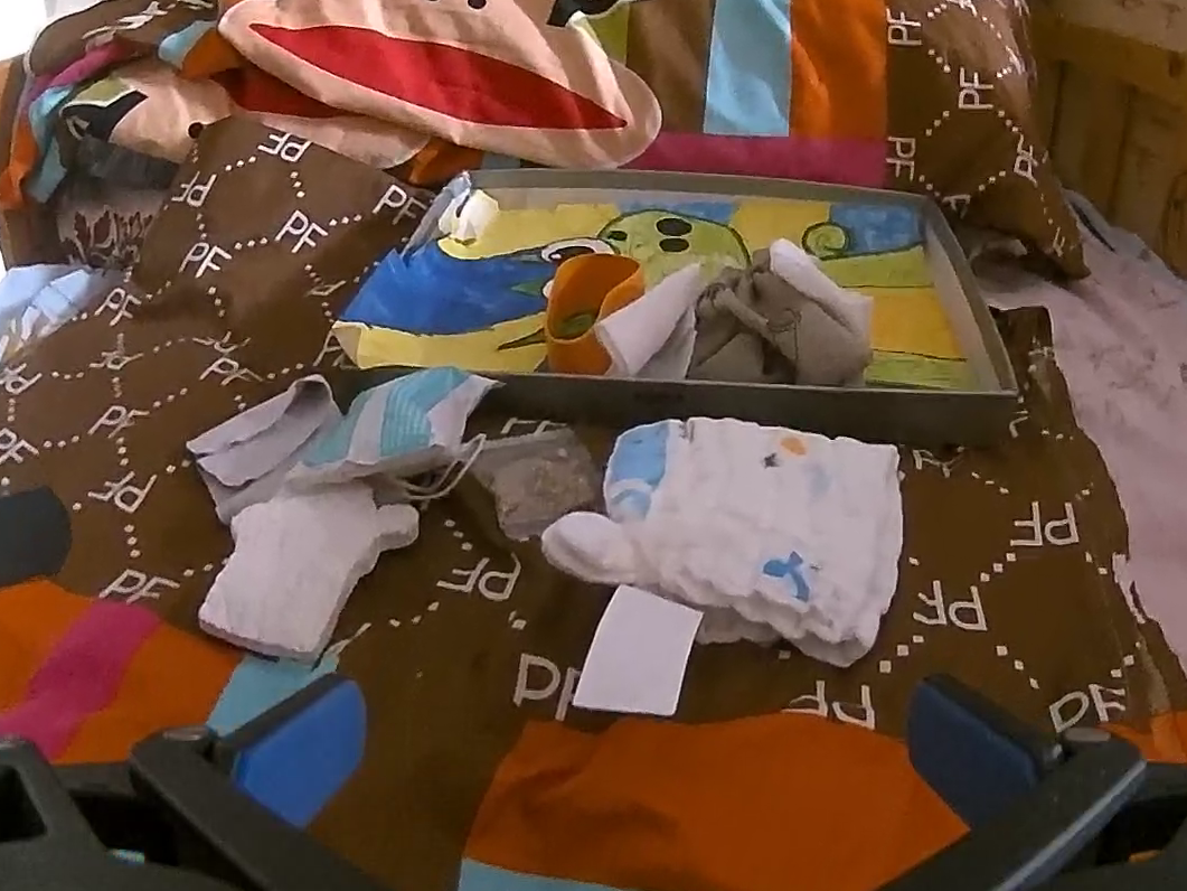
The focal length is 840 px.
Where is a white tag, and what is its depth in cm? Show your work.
Position in the image: (636, 666)
Endpoints: (622, 711), (654, 596)
Span in pixels = √((654 - 622)² + (711 - 596)²) = 119 px
True span ≈ 4.1 cm
Depth = focal length · true span / span in pixels = 840 · 4.1 / 119 = 28.9 cm
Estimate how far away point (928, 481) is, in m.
0.379
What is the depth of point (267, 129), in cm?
54.0
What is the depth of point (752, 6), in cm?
56.4
